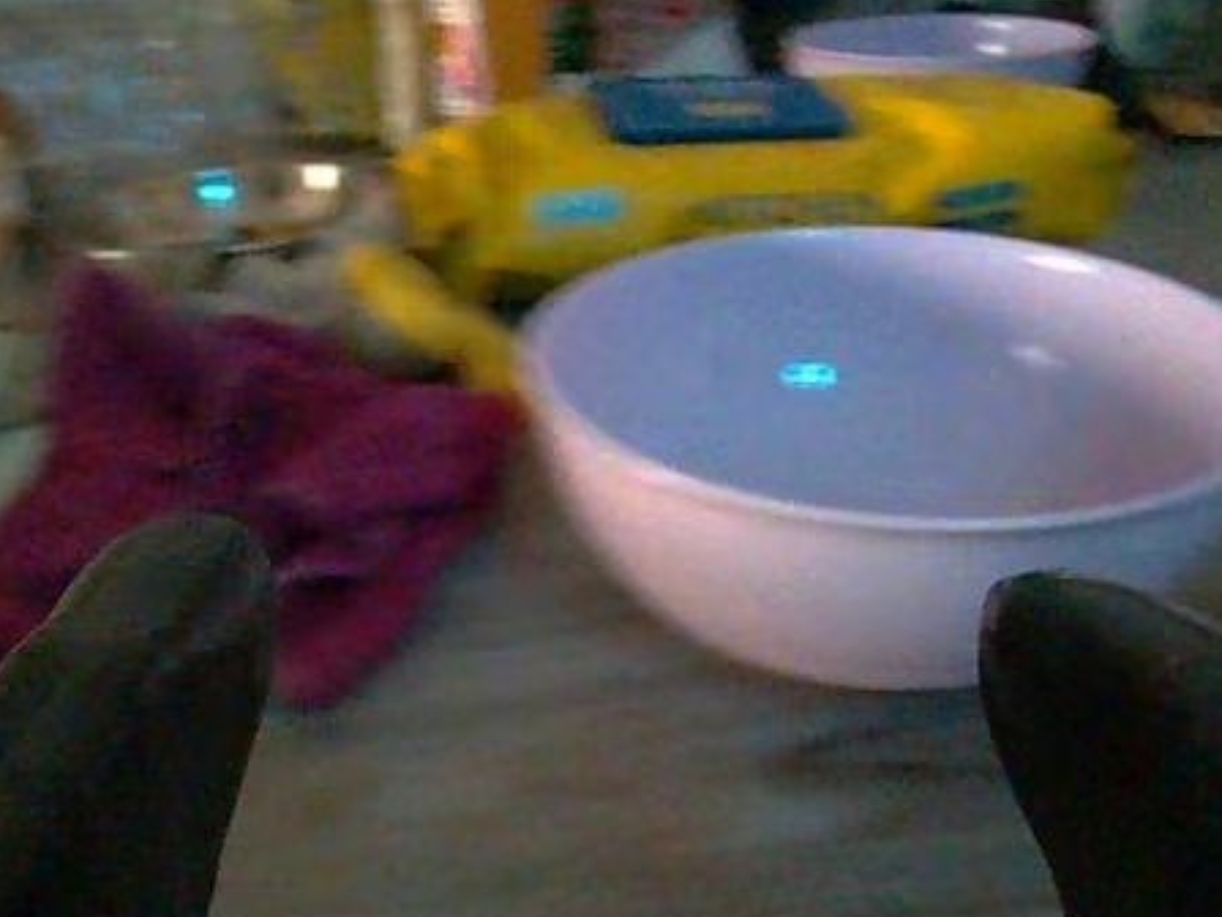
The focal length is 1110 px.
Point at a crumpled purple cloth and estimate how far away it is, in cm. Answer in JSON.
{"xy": [230, 481], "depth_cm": 24.0}
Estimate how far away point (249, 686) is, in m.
0.09
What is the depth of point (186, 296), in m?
0.36
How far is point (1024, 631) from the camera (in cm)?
9.2
